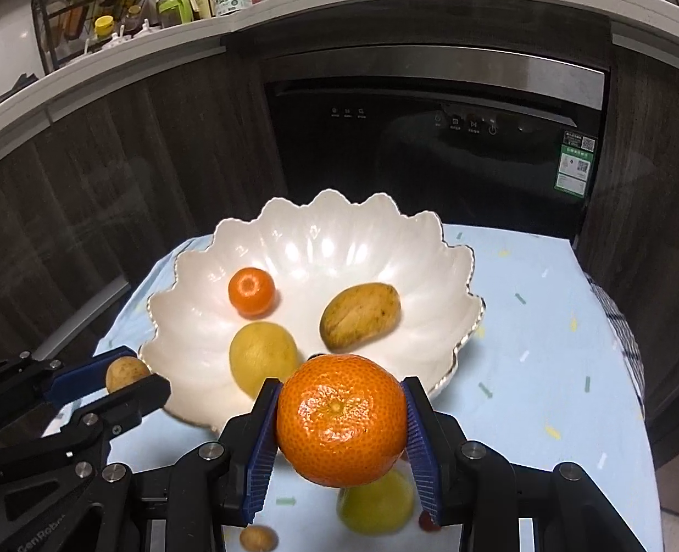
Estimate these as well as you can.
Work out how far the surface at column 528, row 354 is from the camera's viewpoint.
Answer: The surface at column 528, row 354 sits about 25.5 centimeters away.
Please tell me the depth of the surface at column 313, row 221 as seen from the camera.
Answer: The surface at column 313, row 221 sits about 37.2 centimeters away.
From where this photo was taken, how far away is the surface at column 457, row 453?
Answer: Roughly 7.1 centimeters.
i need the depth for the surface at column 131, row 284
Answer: The depth is 55.8 centimeters.
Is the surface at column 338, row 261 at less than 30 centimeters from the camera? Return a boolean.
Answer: false
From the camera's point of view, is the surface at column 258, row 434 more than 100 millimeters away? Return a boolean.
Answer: false
